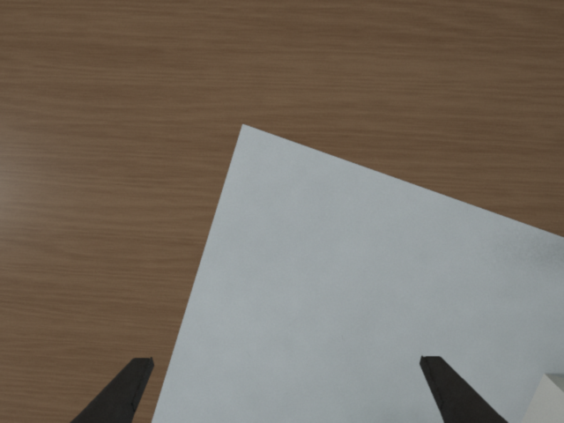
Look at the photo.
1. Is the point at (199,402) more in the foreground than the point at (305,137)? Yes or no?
No
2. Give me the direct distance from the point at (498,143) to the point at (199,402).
0.259m
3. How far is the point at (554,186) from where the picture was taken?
0.192m
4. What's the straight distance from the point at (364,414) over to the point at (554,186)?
0.191m
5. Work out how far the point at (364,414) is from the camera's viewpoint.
0.233m
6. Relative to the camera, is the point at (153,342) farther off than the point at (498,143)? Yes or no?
Yes
